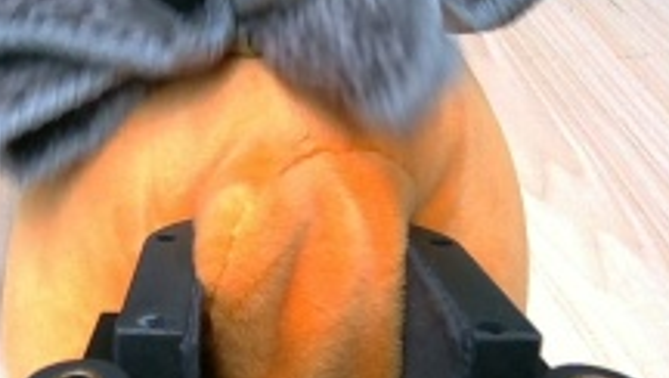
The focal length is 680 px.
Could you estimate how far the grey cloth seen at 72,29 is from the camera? That's 10.2 cm.
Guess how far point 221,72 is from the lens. Point 221,72 sits about 11.0 cm away.
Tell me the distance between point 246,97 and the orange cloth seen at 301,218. That's roughly 3.0 cm.
